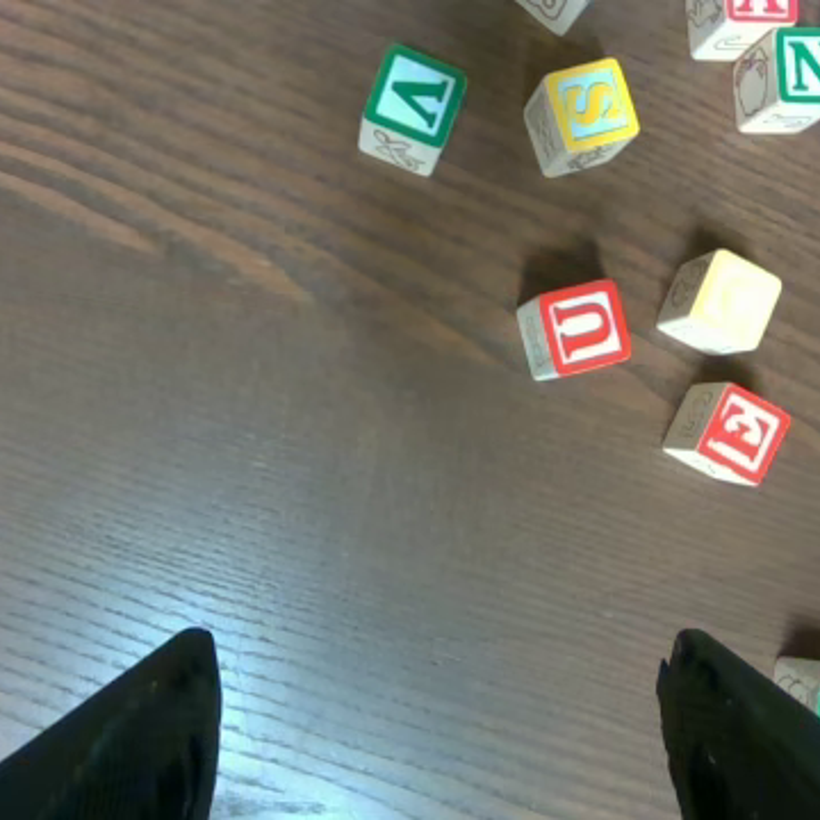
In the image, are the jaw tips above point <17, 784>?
Yes.
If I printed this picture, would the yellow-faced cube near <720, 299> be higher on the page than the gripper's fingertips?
Yes.
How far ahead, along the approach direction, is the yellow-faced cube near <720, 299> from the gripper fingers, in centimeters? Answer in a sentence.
In the gripper's forward direction, the gap from the tips to the yellow-faced cube near <720, 299> measures 19.5 cm.
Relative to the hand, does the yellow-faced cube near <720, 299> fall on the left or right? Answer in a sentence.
To reach the yellow-faced cube near <720, 299>, the hand has to go right.
